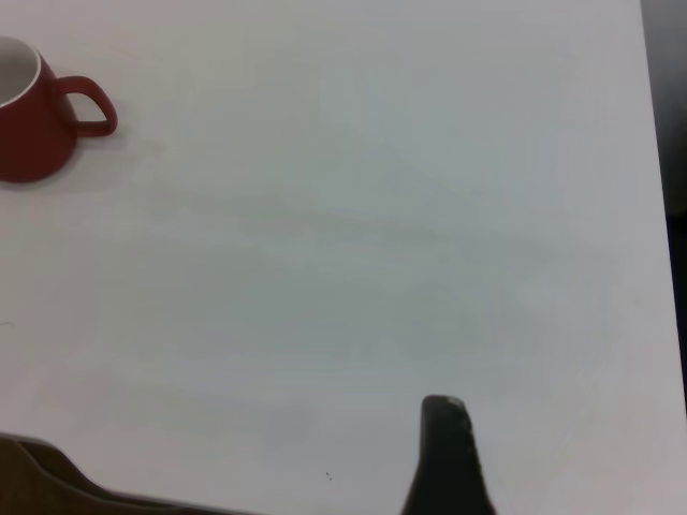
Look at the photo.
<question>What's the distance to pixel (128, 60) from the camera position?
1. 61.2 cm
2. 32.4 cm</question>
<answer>1</answer>
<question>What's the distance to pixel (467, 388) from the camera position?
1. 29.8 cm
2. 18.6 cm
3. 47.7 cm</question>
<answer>3</answer>
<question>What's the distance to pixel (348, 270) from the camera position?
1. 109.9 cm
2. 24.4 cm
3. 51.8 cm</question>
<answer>3</answer>
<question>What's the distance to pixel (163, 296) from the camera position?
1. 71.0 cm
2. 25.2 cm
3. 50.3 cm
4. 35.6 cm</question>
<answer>3</answer>
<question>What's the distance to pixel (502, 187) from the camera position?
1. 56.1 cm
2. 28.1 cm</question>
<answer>1</answer>
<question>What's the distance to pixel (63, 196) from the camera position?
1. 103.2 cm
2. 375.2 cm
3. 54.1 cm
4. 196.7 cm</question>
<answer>3</answer>
